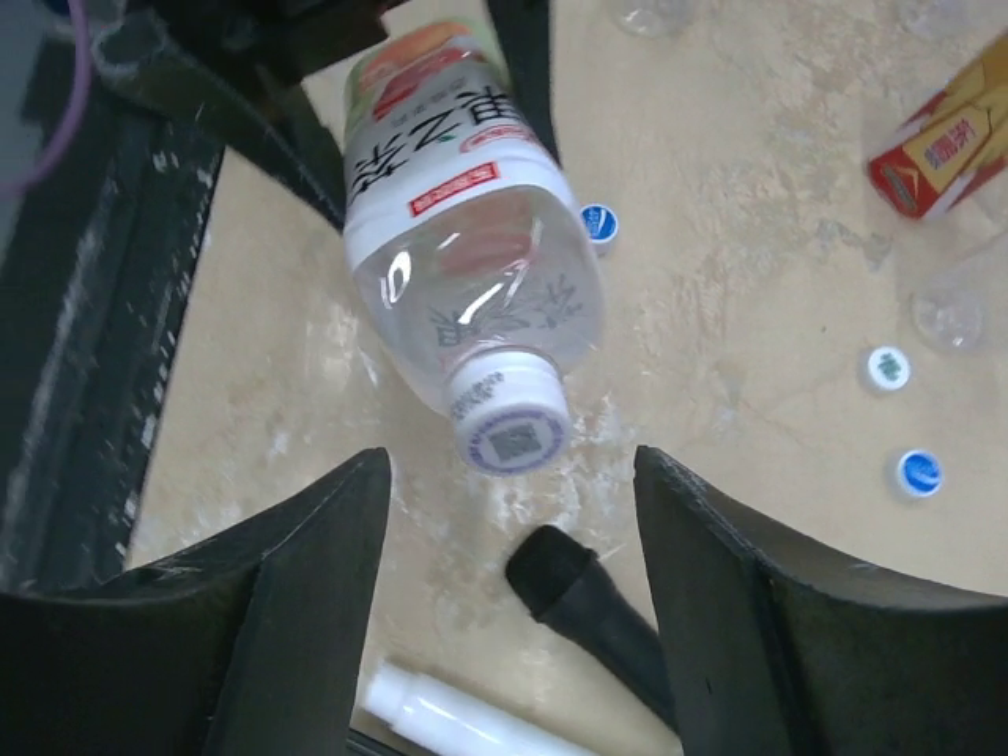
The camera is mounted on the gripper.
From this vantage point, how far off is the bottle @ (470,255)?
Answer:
16.7 cm.
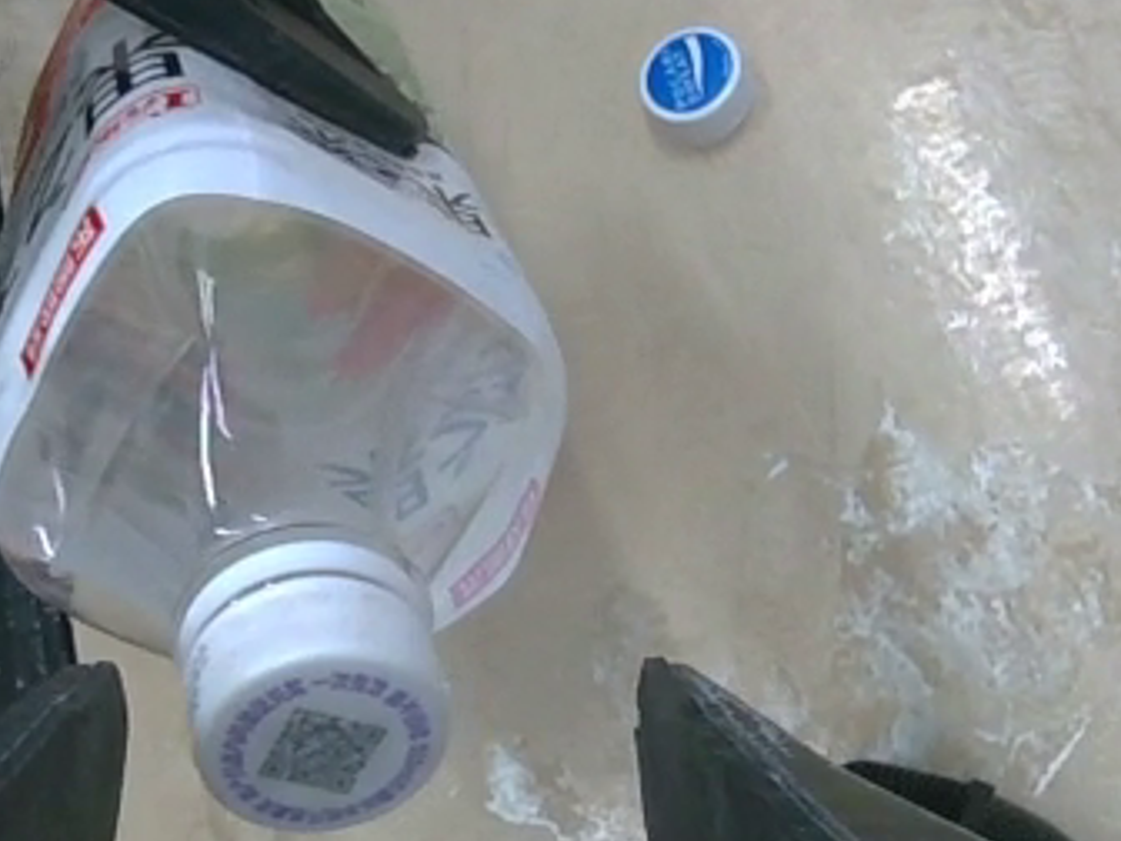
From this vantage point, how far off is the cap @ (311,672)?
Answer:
14.1 cm.
